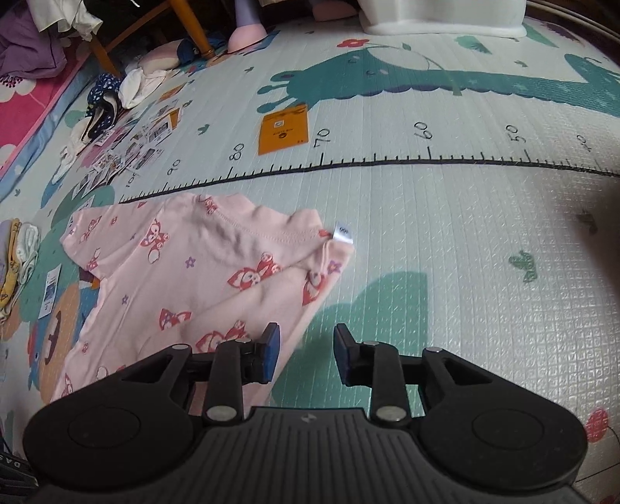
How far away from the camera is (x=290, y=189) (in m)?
0.253

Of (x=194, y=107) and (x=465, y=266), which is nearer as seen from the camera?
(x=465, y=266)

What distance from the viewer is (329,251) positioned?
0.201 m

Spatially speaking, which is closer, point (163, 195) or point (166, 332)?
point (166, 332)

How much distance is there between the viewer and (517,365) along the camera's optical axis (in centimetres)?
13.2

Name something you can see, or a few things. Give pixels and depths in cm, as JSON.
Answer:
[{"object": "pink shirt", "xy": [202, 271], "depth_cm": 23.5}, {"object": "play mat", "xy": [446, 233], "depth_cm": 18.9}]

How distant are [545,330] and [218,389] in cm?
18.8

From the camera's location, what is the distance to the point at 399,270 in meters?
0.187

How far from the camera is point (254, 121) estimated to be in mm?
337

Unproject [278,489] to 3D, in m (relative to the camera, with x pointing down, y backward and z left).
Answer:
(0.038, -0.037, 0.005)

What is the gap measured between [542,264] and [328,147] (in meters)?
0.217

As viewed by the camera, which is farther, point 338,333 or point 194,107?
point 194,107

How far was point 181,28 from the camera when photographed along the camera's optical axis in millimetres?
809

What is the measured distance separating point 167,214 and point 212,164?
8.1cm

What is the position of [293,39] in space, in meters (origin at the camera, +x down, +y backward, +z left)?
(-0.499, -0.507, 0.029)

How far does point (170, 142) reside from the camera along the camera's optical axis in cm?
39.1

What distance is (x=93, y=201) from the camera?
405 mm

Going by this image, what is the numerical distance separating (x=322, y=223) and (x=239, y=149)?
0.163 metres
